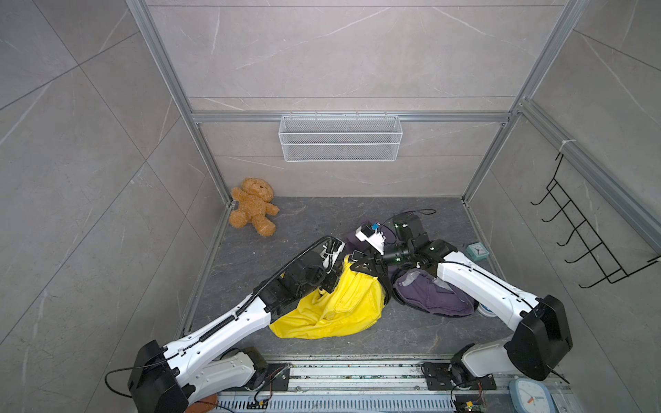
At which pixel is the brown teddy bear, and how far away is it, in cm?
(252, 200), 109.7 cm
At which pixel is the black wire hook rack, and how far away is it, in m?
(599, 253), 0.655 m
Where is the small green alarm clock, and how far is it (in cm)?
(476, 251), 101.2 cm
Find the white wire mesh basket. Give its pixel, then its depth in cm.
(295, 138), 91.0 cm
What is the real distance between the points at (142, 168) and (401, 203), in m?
1.012
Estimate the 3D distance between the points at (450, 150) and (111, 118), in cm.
113.8
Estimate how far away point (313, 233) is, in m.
1.088
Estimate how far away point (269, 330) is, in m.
0.827
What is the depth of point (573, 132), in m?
0.730
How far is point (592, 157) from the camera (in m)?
0.661
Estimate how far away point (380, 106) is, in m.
0.922
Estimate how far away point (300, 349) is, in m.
0.804
